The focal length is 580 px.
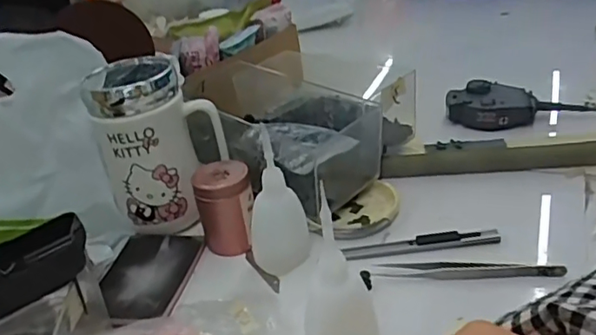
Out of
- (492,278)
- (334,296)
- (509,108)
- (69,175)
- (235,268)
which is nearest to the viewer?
(334,296)

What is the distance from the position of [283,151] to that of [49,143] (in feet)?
0.664

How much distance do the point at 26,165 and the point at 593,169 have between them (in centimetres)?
48.7

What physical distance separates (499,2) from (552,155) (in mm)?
606

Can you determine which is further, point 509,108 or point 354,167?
point 509,108

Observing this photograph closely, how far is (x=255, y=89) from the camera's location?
0.617m

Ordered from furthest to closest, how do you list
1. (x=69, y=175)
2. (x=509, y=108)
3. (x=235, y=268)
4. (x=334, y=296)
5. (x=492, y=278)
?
(x=509, y=108), (x=69, y=175), (x=235, y=268), (x=492, y=278), (x=334, y=296)

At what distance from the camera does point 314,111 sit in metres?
0.550

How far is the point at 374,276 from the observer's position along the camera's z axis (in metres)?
0.418

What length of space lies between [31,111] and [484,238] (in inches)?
14.79

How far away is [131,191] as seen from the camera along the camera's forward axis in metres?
0.476

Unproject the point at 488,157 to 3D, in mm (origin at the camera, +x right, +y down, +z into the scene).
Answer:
(170, -9, 517)

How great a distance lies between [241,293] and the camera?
416 millimetres

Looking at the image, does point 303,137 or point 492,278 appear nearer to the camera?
point 492,278

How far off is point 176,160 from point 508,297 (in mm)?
274

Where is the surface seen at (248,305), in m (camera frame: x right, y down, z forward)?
(-0.034, 0.094, 0.397)

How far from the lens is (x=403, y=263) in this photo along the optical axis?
0.422 m

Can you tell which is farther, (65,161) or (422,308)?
(65,161)

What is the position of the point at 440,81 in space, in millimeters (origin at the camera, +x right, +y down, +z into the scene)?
(287, -174, 1169)

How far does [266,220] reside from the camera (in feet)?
1.391

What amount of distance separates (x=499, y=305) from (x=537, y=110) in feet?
0.879

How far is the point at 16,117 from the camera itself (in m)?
0.478

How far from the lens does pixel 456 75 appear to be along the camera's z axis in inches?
45.66
